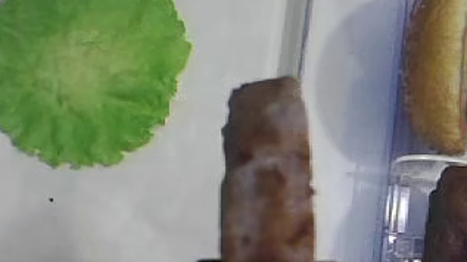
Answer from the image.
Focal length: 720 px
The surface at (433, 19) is 0.095m above the table.
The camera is 0.384m above the table.
